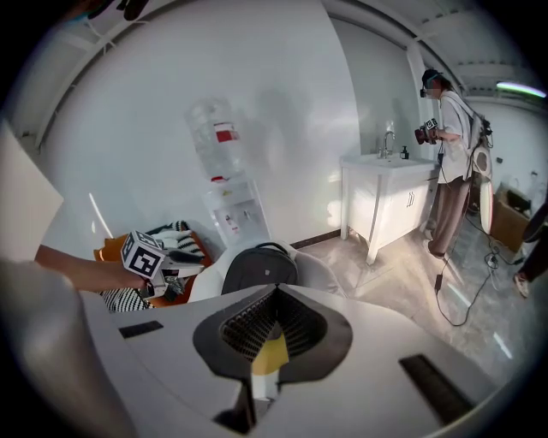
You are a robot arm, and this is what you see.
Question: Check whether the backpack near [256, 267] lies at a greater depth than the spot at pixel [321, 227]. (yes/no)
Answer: no

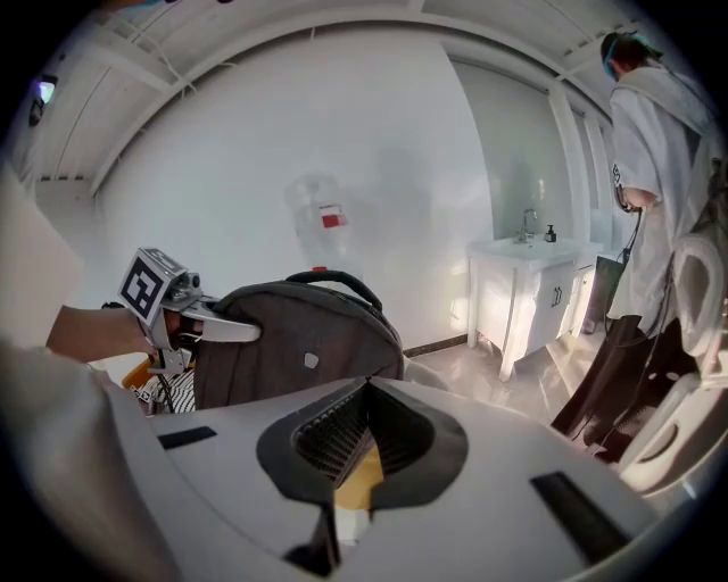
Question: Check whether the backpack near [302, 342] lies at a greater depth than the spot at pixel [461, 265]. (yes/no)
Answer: no

